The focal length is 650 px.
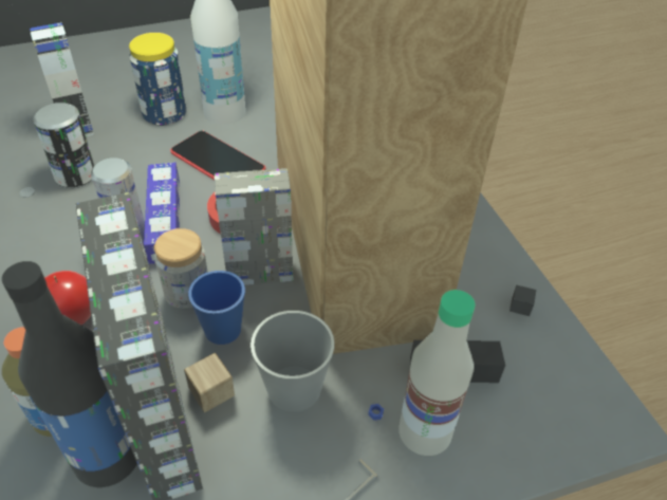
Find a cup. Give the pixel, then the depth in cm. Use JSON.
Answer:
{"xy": [219, 298], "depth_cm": 83.9}

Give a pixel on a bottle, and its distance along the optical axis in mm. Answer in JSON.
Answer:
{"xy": [68, 382], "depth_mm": 561}

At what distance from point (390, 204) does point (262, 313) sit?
0.289m

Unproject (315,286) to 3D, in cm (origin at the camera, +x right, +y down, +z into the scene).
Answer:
(-2.2, 4.5, 78.7)

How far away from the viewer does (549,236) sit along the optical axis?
2223mm

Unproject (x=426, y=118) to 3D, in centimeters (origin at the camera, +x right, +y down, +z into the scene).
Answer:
(8.3, -11.7, 59.0)

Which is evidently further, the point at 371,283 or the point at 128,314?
the point at 371,283

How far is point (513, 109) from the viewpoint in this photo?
8.995 feet

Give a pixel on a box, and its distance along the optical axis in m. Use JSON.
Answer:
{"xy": [60, 70], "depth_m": 1.030}

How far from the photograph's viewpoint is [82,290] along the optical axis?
2.658 feet

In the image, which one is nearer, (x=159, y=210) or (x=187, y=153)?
(x=159, y=210)

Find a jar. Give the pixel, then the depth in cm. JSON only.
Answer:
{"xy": [179, 264], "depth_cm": 80.4}

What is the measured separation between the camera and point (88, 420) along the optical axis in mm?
603

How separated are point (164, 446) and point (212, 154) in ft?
1.930

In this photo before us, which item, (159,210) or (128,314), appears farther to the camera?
(159,210)

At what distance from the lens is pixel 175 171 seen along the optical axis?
100.6 centimetres

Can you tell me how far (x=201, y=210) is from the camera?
3.290 feet

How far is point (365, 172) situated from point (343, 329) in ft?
0.789

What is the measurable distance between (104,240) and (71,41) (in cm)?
93.6

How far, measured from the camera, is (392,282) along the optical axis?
747 millimetres

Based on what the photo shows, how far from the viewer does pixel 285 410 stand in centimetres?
76.6
